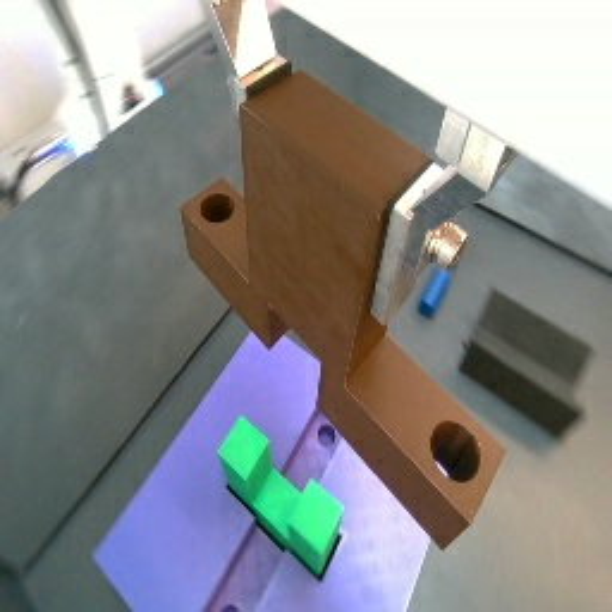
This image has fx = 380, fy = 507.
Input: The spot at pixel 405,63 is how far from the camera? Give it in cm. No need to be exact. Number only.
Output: 8
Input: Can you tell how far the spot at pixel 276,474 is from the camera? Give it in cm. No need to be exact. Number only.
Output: 33
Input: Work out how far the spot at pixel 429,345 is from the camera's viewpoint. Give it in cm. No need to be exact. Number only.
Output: 47
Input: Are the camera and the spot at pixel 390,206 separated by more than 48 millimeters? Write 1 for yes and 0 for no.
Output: 1
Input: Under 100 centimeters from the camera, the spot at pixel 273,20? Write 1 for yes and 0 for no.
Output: 1
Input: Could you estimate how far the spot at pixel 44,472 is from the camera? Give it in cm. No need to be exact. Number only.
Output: 36
